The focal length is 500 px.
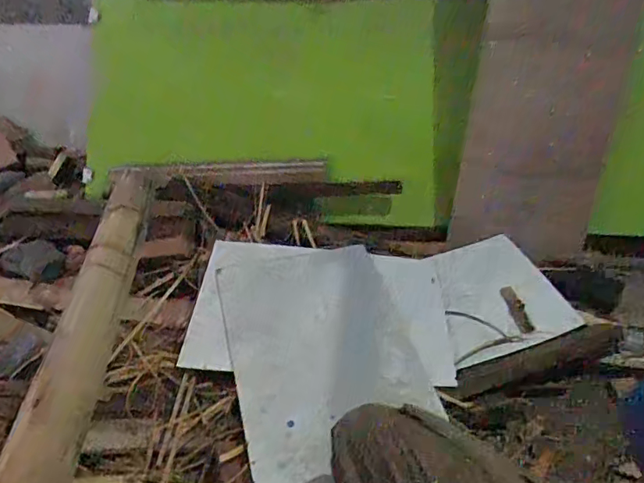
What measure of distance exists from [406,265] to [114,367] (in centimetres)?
61.7

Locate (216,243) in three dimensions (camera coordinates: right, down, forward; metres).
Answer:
(-0.233, 0.004, 1.098)

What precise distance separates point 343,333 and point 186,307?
36.7 cm

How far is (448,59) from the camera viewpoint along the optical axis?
0.33 metres

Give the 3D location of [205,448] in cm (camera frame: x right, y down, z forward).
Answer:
(-19.7, 35.1, 83.7)

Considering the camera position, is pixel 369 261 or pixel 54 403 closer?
pixel 54 403

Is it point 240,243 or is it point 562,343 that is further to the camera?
point 240,243

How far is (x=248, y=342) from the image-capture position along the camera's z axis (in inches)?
36.47

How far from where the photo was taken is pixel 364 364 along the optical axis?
2.980ft

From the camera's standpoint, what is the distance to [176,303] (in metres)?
1.08

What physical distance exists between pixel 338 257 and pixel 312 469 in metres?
0.45

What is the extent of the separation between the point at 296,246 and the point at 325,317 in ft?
0.74

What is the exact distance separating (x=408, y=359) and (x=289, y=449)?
0.28 metres

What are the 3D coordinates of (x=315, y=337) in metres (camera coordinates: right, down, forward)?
(-0.012, 0.178, 0.918)

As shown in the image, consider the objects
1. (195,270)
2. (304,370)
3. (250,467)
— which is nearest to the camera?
(250,467)

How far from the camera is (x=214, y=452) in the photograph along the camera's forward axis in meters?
0.83

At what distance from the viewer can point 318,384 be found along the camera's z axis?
2.803 feet

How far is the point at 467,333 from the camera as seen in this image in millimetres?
979

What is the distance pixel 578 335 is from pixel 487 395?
0.814 feet

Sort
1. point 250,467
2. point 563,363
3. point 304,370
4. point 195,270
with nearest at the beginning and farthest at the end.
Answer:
1. point 250,467
2. point 304,370
3. point 563,363
4. point 195,270

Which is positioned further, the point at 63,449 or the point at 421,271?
the point at 421,271

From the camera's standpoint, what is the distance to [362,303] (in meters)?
1.00

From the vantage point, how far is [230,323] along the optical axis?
3.138 ft
